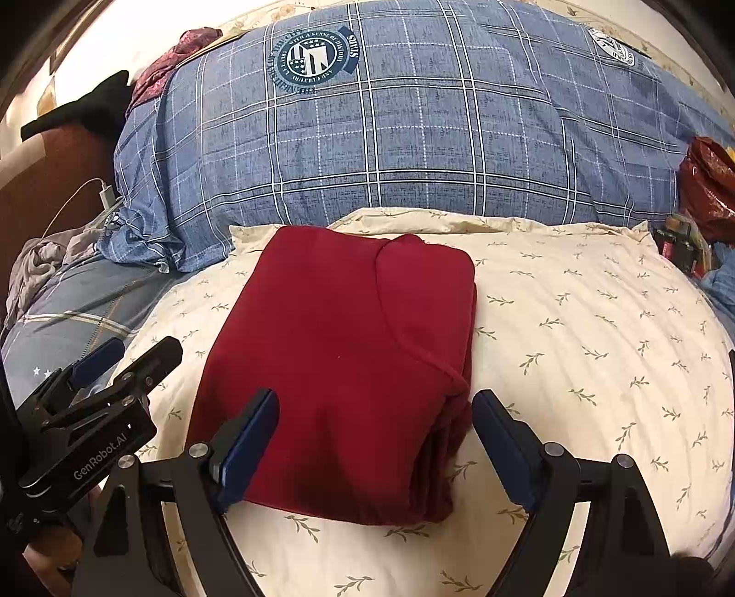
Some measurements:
Question: Going by depth from the camera, is point (270, 302) the nearer one relative to point (302, 219)?
Answer: yes

Question: Estimate how far point (557, 310) lies from point (270, 302) in the physical scene. In cm, please. Answer in a sentence.
Answer: Measured in 3D, the distance from point (270, 302) to point (557, 310) is 26.6cm.

Question: Find the difference in distance from the camera, point (556, 156) versus point (317, 415). In cm, please. Answer in a sentence.
Answer: Along the optical axis, point (556, 156) is offset behind point (317, 415) by 17.6cm.

Question: From the camera, how far is point (541, 397) (cm)? Answer in a sentence.
Answer: In camera coordinates, point (541, 397) has a depth of 17.9cm.

Question: What's the distance from my viewpoint to point (557, 310) (cm)? Answer in a sentence.
Answer: Point (557, 310) sits 23.8cm from the camera.

Question: Please report the distance between the lens and point (392, 126). In cm, please. Answer in a sentence.
Answer: From where the picture was taken, point (392, 126) is about 36.0cm away.

Question: Estimate, in the real 3D scene, the distance from point (556, 156) to point (317, 415). In cm, please. Answer in a sentence.
Answer: The 3D distance between point (556, 156) and point (317, 415) comes to 47.3cm.

